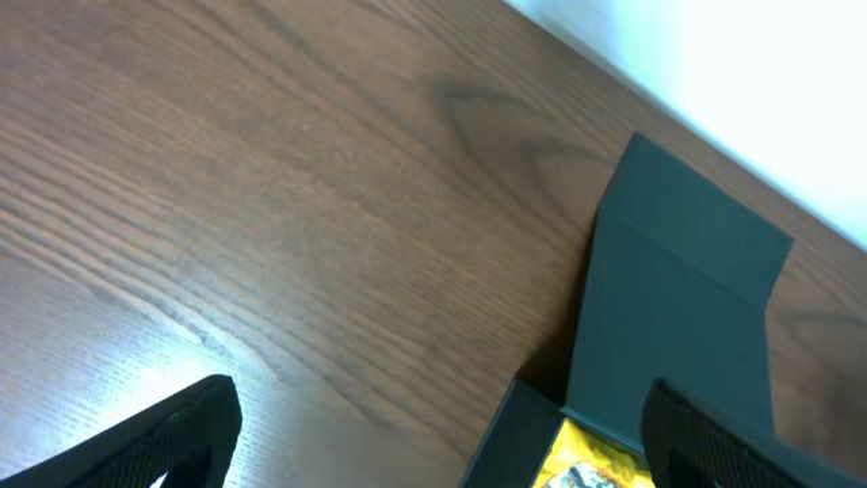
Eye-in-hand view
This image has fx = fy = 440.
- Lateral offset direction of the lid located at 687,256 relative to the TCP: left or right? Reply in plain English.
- Compared with the jaws, the lid located at 687,256 is off to the right.
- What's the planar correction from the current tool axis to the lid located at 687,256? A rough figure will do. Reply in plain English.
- The in-plane displacement from the gripper axis to the lid located at 687,256 amounts to 23 cm right and 11 cm down.
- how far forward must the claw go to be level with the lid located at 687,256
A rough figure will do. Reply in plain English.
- Only counting the approach direction, the lid located at 687,256 is forward of the fingertip plane by 28 cm.
